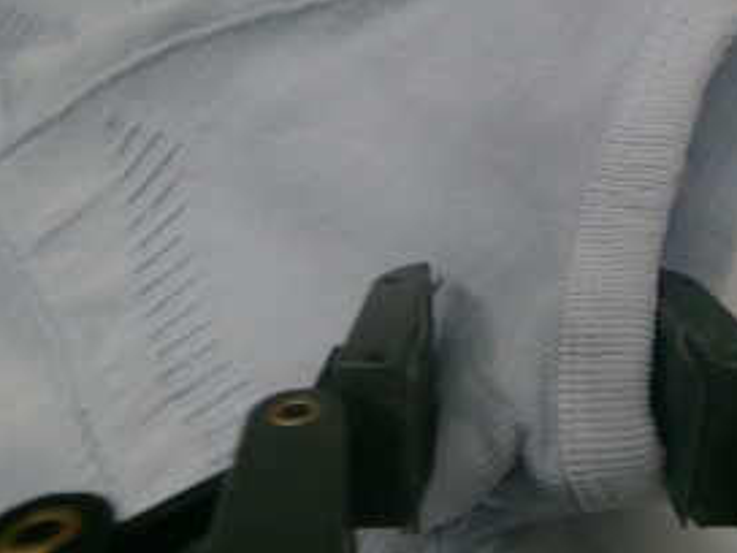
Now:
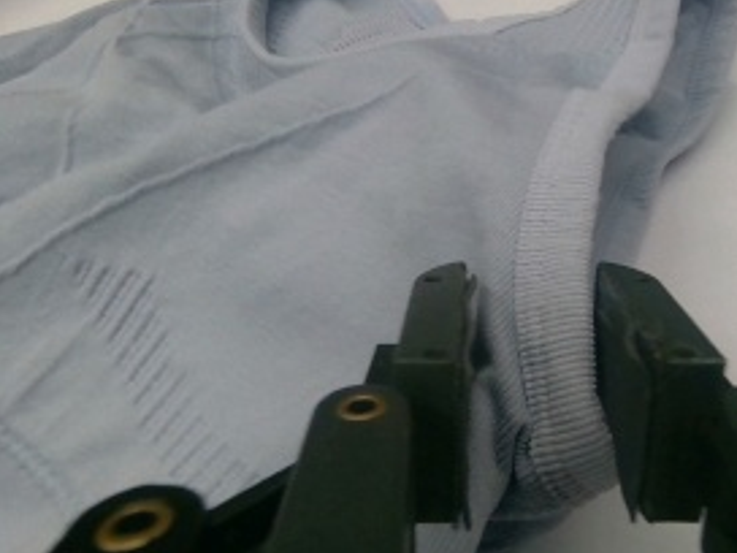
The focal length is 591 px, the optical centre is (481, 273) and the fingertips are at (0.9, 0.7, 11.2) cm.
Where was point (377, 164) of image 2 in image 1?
[430, 62]
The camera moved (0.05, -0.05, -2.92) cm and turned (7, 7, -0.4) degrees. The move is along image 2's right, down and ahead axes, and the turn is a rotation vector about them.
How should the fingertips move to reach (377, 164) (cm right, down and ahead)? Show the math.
In image 1: (430, 62)
Lens distortion: small
Without the rotation = (430, 62) rotated by (-7, -7, 0.4) degrees = (360, 137)
Disparity in y = 137 - 164 = -27 px
Pixels from centre = 137 - 273 = -136 px
Depth = (focal length * move down - pixels from centre * move ahead) / disparity = (591 * (-0.05) - (-136) * (-2.92)) / (-27) = (-29.55 - 397.12) / (-27) = -426.67 / (-27) = 15.8 cm
Right of the camera = (x - centre x) * depth / focal length = (377 - 481) * 15.8 / 591 = -2.8 cm
Down from the camera = (y - centre y) * depth / focal length = (164 - 273) * 15.8 / 591 = -2.9 cm
Offset = (right, down, depth) - fingertips = (-2.8, -2.9, 15.8) - (0.9, 0.7, 11.2) = (-3.7, -3.6, 4.6) cm
Would the fingertips close on that exact spot? no
